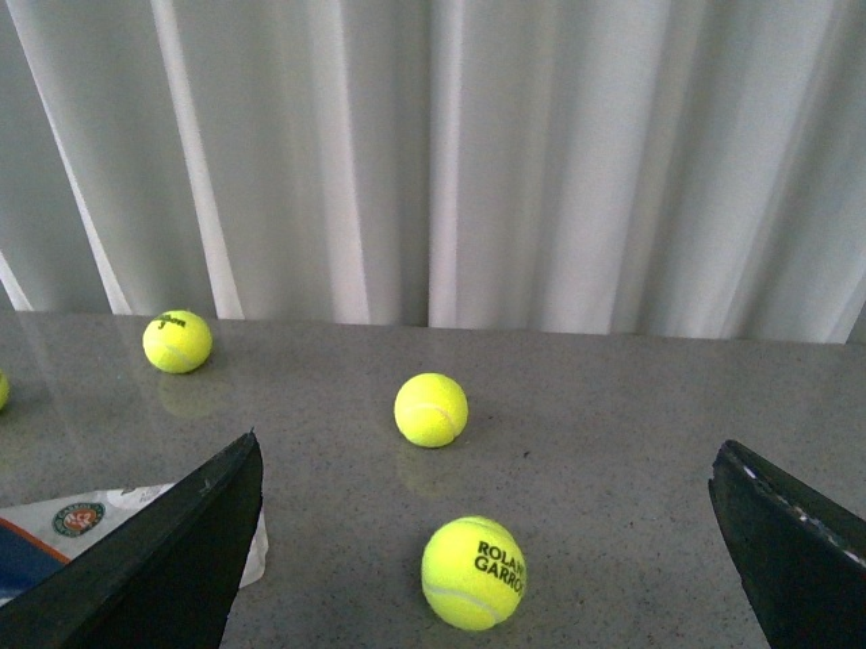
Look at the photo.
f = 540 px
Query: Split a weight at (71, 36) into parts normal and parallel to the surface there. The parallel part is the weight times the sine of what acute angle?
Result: About 87 deg.
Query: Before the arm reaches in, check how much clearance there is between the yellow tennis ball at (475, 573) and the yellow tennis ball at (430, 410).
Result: About 13 cm.
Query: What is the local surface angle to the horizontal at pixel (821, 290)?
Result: About 83 deg.
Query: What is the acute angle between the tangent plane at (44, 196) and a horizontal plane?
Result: About 84 deg.
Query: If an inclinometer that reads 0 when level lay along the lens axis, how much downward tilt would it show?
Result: About 29 deg.
